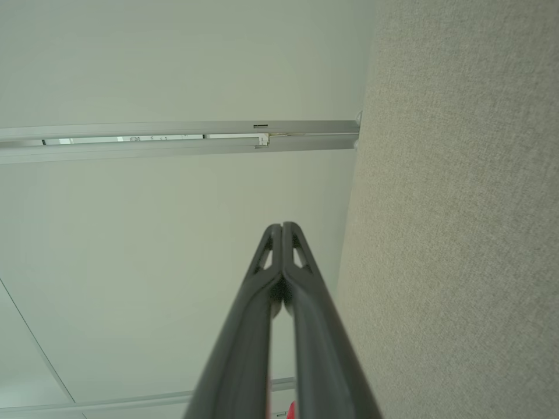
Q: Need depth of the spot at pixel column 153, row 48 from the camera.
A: approx. 577 millimetres
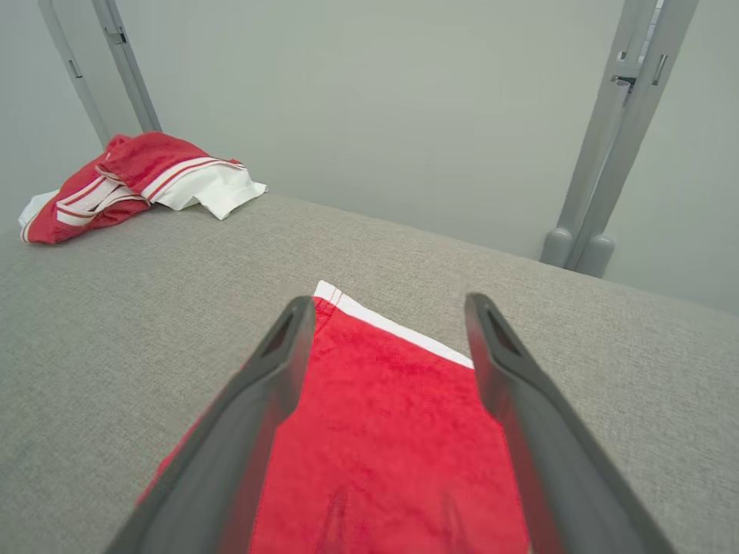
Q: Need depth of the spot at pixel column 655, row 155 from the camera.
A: approx. 471 millimetres
